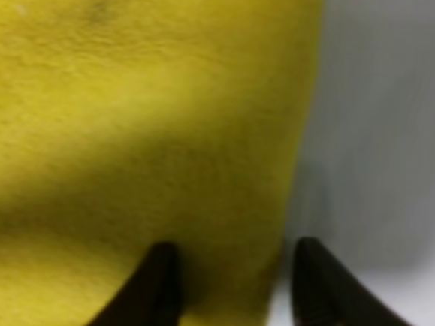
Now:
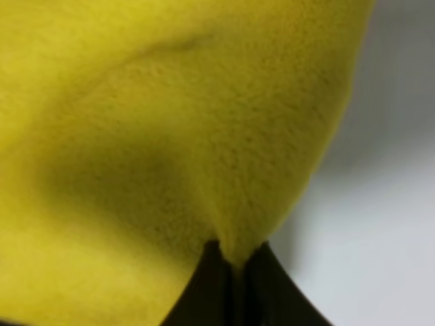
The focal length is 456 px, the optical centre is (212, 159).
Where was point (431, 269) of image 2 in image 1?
out of view
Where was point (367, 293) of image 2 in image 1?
out of view
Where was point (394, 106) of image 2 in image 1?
out of view
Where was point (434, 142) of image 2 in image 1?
out of view
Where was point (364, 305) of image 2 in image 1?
out of view
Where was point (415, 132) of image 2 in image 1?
out of view
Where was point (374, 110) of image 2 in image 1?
out of view
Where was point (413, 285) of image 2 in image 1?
out of view
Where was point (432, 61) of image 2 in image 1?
out of view
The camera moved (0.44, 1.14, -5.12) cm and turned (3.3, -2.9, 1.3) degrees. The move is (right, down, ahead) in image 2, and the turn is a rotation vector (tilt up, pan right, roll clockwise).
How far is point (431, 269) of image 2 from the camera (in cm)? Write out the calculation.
In image 1: out of view, so can't triangulate
Estimated depth ≈ 17.5 cm
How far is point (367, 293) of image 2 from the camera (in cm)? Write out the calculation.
In image 1: out of view, so can't triangulate
Estimated depth ≈ 17.7 cm
